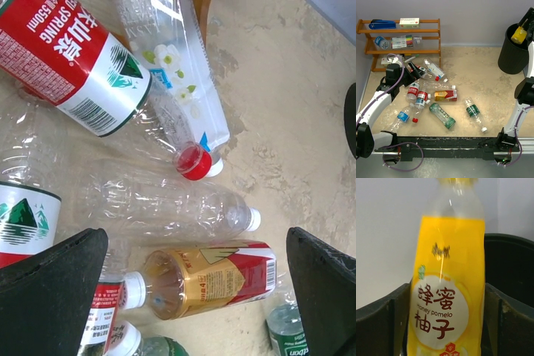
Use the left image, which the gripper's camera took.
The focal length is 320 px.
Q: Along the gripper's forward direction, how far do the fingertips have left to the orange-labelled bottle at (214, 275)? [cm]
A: 5.4 centimetres
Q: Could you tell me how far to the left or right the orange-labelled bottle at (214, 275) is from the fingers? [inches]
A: 0.4 inches right
